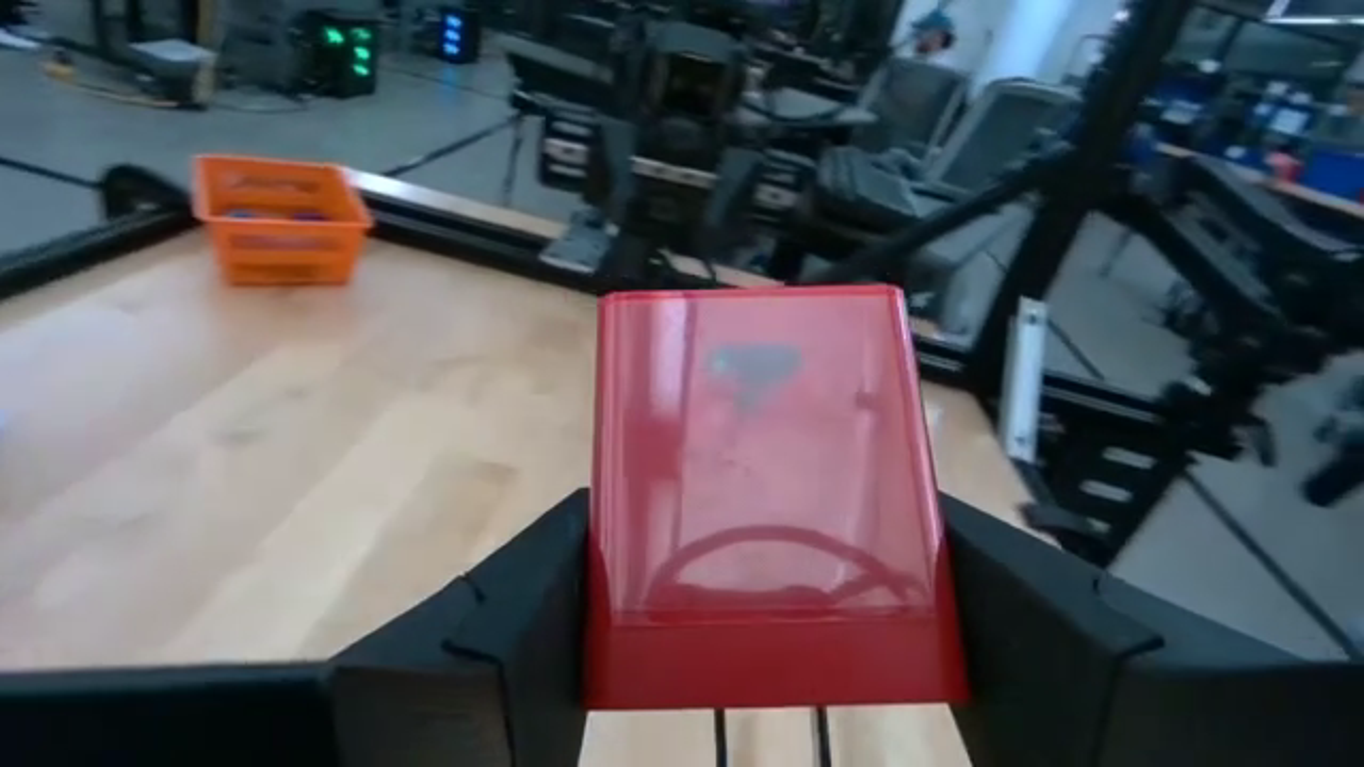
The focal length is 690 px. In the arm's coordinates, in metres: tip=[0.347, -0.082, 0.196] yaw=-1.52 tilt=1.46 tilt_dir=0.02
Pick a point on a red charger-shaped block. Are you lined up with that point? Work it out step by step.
Red charger-shaped block: at (774, 604)
Going straight down, the gripper lands at: (751, 511)
Error right in the image: about -0.002 m
Error up in the image: about -0.028 m
Image right, in the arm's axes = (cos(yaw), sin(yaw)) = (cos(-1.52), sin(-1.52)) = (0.051, -0.999)
Image up, in the arm's axes = (-sin(yaw), cos(yaw)) = (0.999, 0.051)
Move = error right * image right + error up * image up = -0.002 * (0.051, -0.999) + (-0.028) * (0.999, 0.051) = (-0.028, 0.001) m
Target = tip + move = (0.347, -0.082) + (-0.028, 0.001) = (0.319, -0.081) m
Distance to move = sqrt((-0.028)^2 + 0.001^2) = 0.028 m
Lined up (within 0.02 m)? 0.028 >= 0.02, so no
